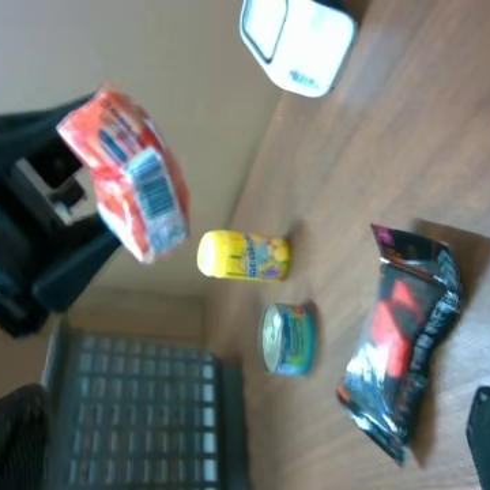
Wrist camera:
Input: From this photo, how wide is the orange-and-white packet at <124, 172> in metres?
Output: 0.033
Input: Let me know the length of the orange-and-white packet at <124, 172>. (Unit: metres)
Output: 0.065
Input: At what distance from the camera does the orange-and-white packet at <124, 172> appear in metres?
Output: 0.168
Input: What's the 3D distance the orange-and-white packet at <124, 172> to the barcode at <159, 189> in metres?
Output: 0.016
